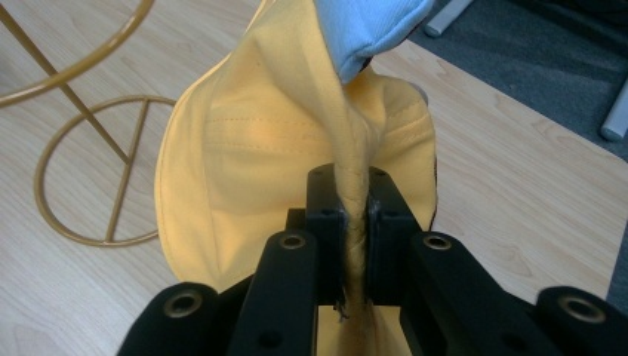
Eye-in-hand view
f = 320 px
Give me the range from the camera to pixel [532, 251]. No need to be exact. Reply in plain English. The depth is 301 mm.
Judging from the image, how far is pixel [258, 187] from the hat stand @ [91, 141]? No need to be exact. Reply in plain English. I'd say 270 mm.
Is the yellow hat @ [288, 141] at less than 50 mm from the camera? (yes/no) No
